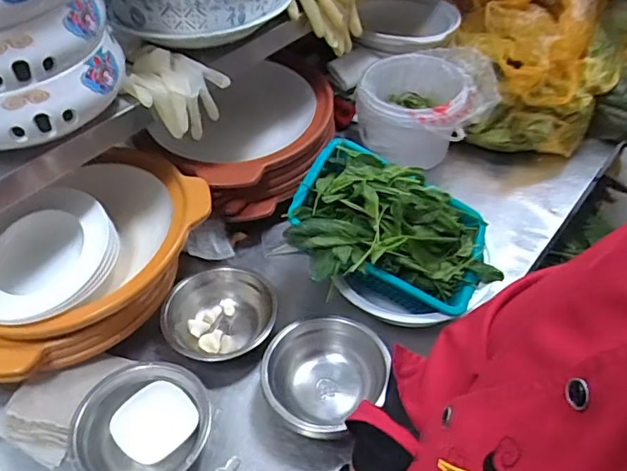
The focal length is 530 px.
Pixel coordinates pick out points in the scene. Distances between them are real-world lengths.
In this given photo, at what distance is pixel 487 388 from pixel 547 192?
86.8 cm

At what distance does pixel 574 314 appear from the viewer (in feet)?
0.883

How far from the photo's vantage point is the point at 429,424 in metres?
0.452

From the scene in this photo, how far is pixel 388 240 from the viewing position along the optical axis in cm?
73.4

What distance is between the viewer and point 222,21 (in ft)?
2.545

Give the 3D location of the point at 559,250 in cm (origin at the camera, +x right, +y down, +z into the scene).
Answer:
(58.0, 3.6, 123.9)

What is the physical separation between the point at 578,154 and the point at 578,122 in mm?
80

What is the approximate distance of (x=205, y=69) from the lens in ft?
2.587

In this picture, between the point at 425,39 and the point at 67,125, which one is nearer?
the point at 67,125

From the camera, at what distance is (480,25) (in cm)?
132.2

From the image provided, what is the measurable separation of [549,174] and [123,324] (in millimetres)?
884

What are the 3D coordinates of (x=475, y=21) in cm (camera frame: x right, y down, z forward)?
(40.7, -53.9, 132.6)

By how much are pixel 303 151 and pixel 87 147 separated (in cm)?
41.8

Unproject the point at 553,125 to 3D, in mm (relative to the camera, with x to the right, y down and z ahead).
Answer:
(493, -227, 1082)

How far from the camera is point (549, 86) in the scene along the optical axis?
42.12 inches

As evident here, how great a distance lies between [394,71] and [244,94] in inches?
13.38

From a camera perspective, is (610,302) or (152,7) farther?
(152,7)

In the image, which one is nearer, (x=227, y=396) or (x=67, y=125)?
(x=67, y=125)

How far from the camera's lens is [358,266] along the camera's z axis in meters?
0.736

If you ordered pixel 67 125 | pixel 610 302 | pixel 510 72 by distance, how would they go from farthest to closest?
1. pixel 510 72
2. pixel 67 125
3. pixel 610 302

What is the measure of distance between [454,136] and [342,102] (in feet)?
0.915

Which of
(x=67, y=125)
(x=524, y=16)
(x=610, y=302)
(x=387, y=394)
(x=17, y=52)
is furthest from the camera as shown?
(x=524, y=16)

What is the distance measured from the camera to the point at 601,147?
3.795 feet
